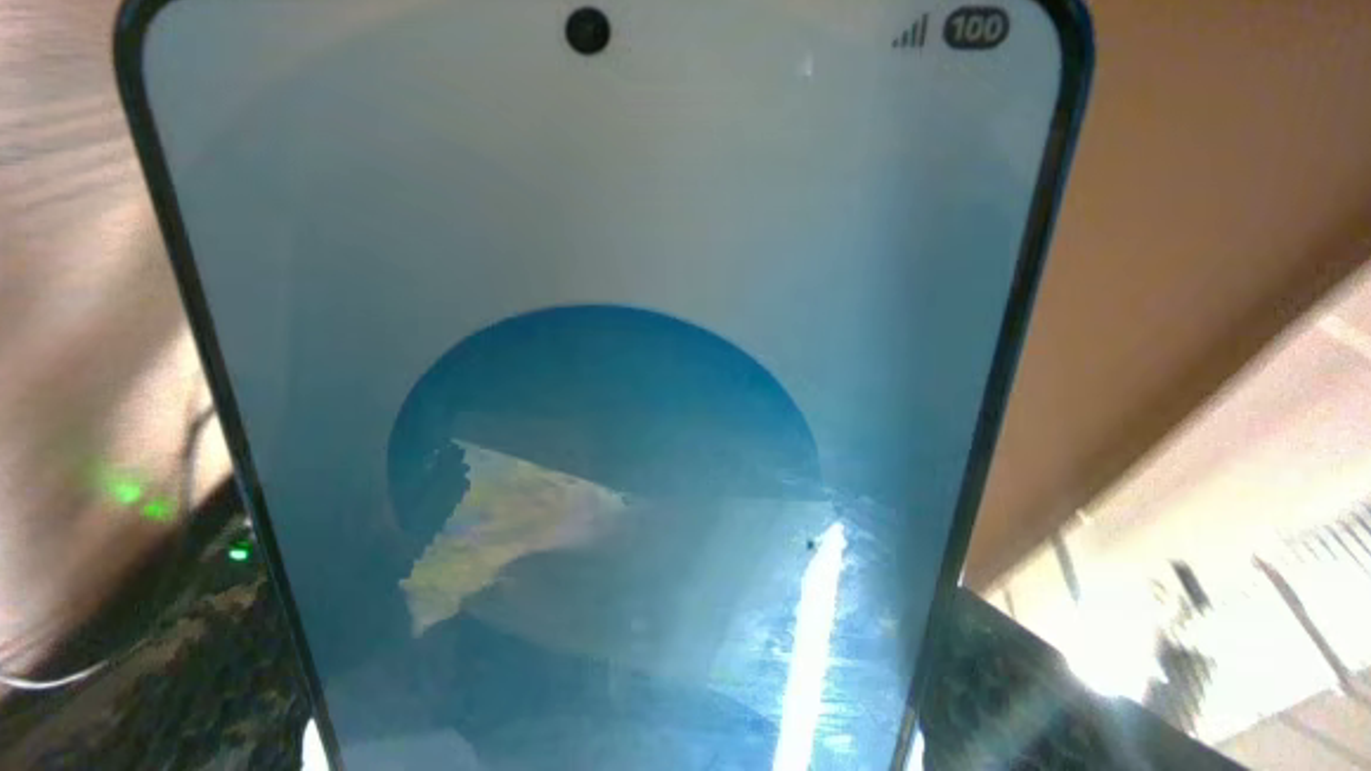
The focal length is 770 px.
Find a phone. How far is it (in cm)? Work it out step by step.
Position in the image: (608, 206)
Opposite edges: (204, 361), (1015, 361)
Apparent span = 1015 - 204 = 811 px
Actual span ≈ 7.8 cm
Distance from the camera = focal length × actual span / apparent span = 770 × 7.8 / 811 = 7.4 cm
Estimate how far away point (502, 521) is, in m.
0.082
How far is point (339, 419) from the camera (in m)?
0.077
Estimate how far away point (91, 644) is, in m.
0.455
